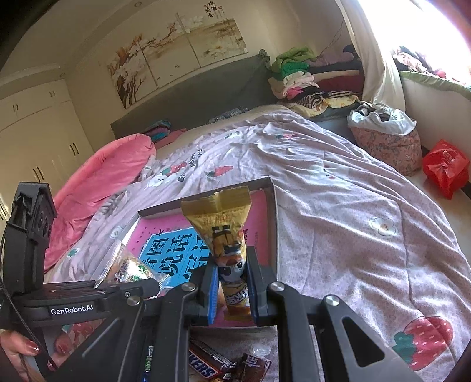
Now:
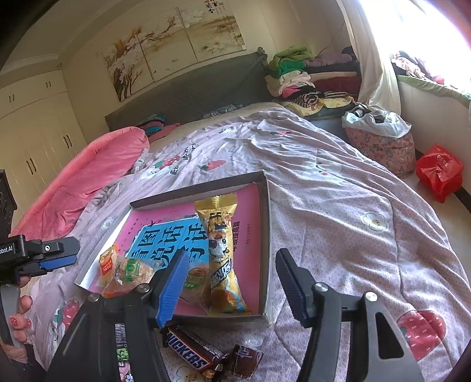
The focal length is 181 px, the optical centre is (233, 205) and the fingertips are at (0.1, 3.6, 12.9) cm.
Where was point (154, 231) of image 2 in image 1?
[163, 240]
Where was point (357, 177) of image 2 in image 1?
[365, 179]
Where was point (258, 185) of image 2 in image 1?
[265, 191]
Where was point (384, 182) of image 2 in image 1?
[392, 184]
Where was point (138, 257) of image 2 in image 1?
[147, 266]
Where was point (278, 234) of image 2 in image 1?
[286, 242]
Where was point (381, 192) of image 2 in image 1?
[389, 195]
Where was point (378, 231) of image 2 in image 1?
[387, 236]
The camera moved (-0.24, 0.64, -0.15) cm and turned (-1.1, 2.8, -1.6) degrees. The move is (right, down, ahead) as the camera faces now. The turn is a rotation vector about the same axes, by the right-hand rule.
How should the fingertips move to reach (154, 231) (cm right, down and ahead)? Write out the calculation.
In image 1: (163, 240)
Lens distortion: small
Corrected for the turn = (163, 240) rotated by (1.1, -2.8, 1.6) degrees = (152, 235)
Parallax in y = 235 − 231 = 4 px, too small to triangulate
Depth ≈ 29.4 cm
Right of the camera ≈ -13.7 cm
Down from the camera ≈ 4.6 cm
Offset = (right, down, depth) − fingertips = (-13.7, 4.6, 29.4) − (0.1, 3.6, 12.9) = (-13.8, 1.0, 16.5) cm
Between the fingers? no
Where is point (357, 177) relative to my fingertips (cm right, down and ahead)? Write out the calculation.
In image 1: (365, 179)
Lens distortion: too large to triangulate
Depth ≈ 23.5 cm
Right of the camera ≈ 19.6 cm
Down from the camera ≈ -4.5 cm
Offset = (right, down, depth) − fingertips = (19.6, -4.5, 23.5) − (0.1, 3.6, 12.9) = (19.5, -8.1, 10.6) cm
Between the fingers? no
